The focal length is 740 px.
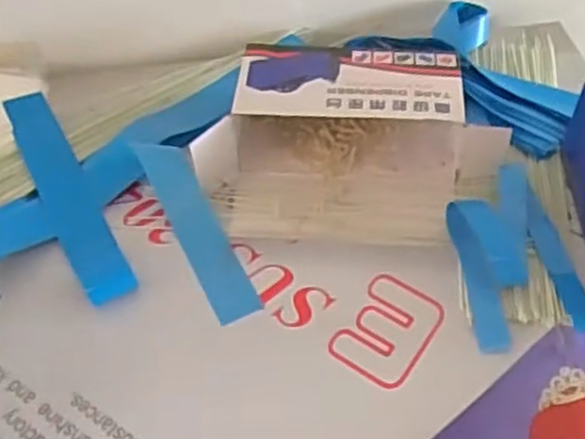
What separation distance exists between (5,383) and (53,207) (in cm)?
16.4

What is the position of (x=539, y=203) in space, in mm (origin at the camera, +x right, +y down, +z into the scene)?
(224, -14, 656)

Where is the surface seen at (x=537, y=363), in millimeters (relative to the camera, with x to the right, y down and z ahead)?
(193, 114, 575)

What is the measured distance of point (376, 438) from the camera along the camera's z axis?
21.51 inches

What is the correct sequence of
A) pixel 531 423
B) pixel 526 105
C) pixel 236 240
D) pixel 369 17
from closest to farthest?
pixel 531 423
pixel 236 240
pixel 526 105
pixel 369 17

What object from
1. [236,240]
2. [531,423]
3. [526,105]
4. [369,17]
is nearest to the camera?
[531,423]

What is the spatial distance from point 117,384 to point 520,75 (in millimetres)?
511

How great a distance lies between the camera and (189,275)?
64.8cm

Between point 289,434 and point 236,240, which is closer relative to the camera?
point 289,434

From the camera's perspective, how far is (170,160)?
0.680 m

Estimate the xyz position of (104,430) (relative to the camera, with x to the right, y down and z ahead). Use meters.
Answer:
(-0.136, 0.154, 0.564)

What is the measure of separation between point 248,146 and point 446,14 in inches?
10.99

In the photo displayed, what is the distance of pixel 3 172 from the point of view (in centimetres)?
71.1

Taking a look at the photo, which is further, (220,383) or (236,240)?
(236,240)

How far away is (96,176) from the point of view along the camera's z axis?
2.328ft

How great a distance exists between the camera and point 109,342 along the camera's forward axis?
24.11 inches

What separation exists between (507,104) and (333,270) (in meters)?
0.262

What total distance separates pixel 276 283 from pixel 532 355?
0.219 m

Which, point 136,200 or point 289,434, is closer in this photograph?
point 289,434

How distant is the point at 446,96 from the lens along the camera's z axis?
662 mm

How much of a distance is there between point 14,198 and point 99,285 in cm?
12.7

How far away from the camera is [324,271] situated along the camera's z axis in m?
0.642

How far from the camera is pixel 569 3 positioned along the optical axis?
2.857 feet
